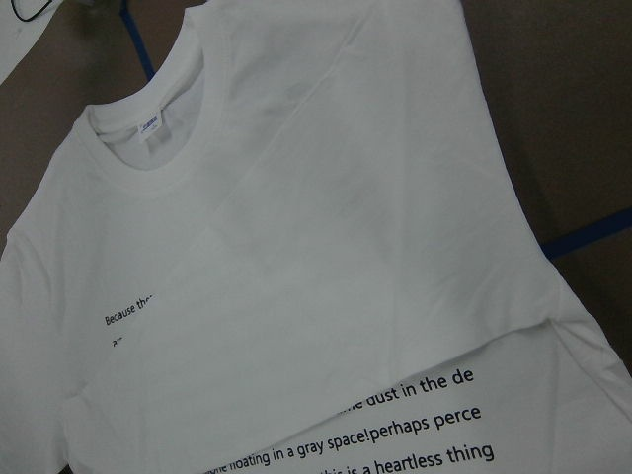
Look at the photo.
**Please identify which of the point at (331, 47) and the point at (118, 430) is nearest the camera.**
The point at (331, 47)

**Report the depth value at the point at (612, 344). Use metres.**
0.254 m

**Along the viewing direction, how far away is the point at (605, 144)? Use metres.**
0.252 m

**From the point at (243, 113), how far is the point at (612, 344)? Use metres.**
0.295 m

